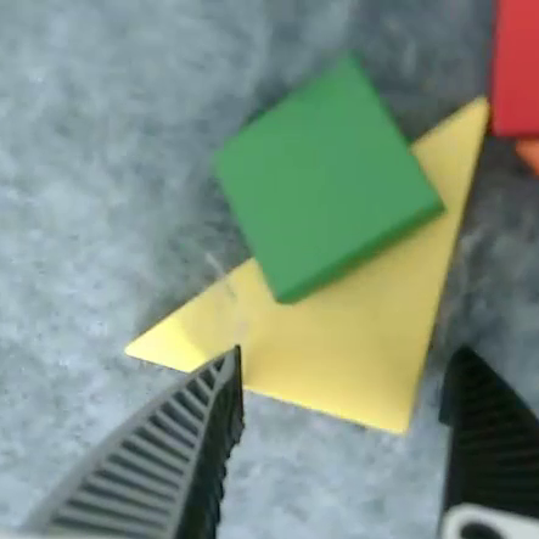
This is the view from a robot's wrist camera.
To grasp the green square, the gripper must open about 0.038 m.
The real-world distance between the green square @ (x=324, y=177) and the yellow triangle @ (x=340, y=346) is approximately 0.038 m.
